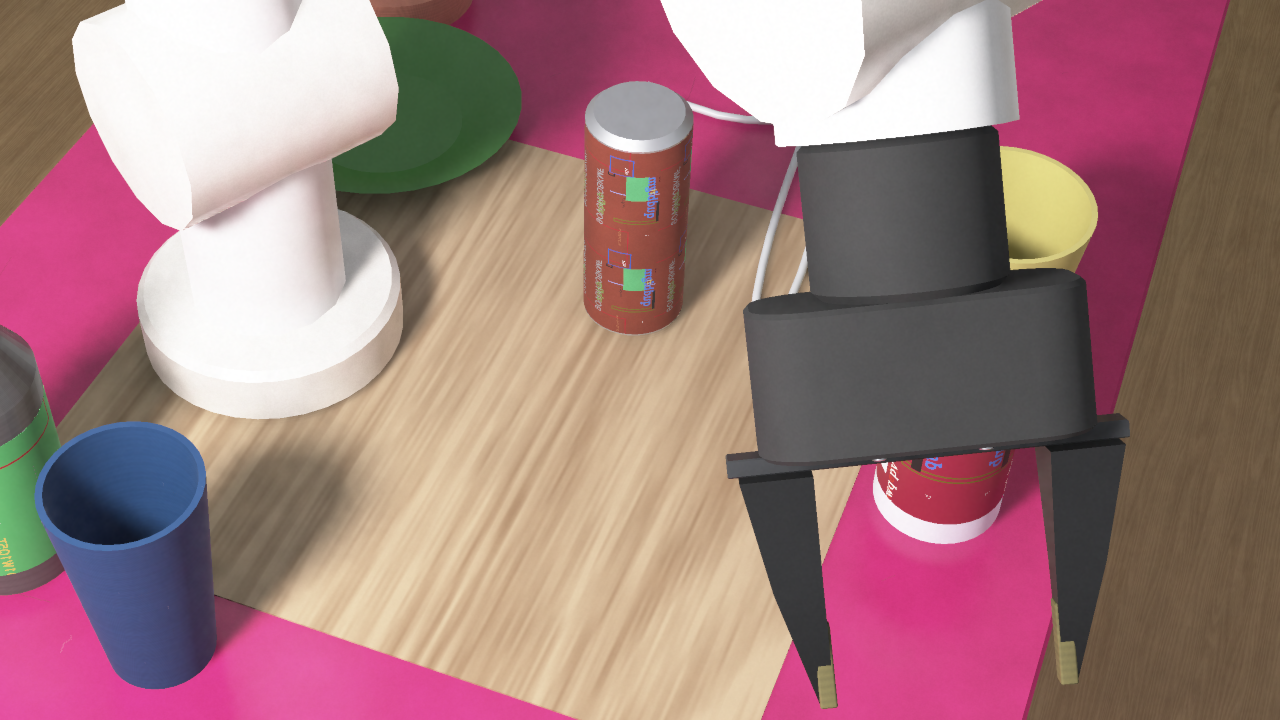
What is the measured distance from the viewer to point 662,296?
1.002 metres

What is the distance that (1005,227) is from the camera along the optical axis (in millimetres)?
619

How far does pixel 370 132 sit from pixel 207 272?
111 millimetres

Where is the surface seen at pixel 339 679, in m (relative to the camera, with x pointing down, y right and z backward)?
(0.144, -0.135, -0.871)

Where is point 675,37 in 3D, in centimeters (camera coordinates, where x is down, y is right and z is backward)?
(-20.0, 2.2, -120.1)

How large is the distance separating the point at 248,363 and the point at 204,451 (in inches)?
1.96

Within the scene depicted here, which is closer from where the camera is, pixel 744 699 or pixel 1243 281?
pixel 744 699

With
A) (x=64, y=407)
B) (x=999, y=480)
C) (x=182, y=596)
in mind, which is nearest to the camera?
(x=182, y=596)

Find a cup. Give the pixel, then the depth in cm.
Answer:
(145, 578), 79.5 cm

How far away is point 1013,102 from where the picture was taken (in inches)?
23.98

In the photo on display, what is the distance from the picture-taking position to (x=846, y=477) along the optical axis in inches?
37.77

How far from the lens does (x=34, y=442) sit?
2.780 feet

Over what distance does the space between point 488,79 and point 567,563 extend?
0.350m

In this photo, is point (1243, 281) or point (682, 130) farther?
point (1243, 281)

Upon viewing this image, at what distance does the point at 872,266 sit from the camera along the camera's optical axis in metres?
0.602

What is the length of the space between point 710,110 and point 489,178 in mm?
141

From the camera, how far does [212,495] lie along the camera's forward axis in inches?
37.04

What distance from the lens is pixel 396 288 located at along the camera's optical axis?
3.267ft
